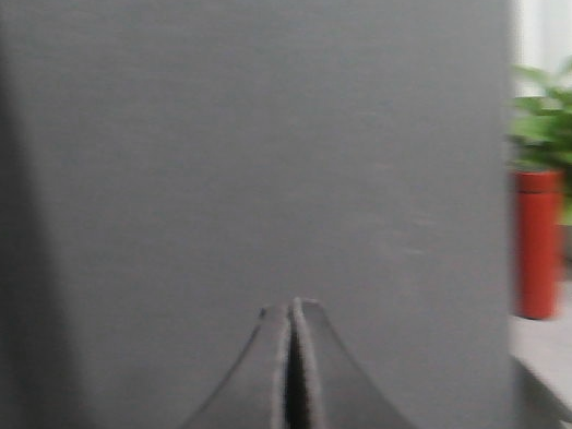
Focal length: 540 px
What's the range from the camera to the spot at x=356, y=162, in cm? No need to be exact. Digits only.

40

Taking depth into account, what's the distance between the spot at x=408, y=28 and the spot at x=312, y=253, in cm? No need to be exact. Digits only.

19

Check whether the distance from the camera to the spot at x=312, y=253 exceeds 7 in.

Yes

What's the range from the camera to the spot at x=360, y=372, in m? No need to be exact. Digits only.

0.09

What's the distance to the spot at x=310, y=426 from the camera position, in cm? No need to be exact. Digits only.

7

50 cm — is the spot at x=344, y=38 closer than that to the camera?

Yes

